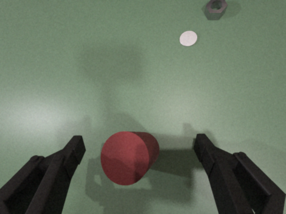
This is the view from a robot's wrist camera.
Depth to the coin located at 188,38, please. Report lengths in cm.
Approximately 16.1 cm
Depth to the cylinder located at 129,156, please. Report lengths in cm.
Approximately 9.9 cm
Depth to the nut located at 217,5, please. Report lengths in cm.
Approximately 15.8 cm
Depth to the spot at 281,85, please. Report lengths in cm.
Approximately 13.1 cm
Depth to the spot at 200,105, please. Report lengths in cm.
Approximately 14.6 cm
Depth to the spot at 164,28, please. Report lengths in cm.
Approximately 17.3 cm
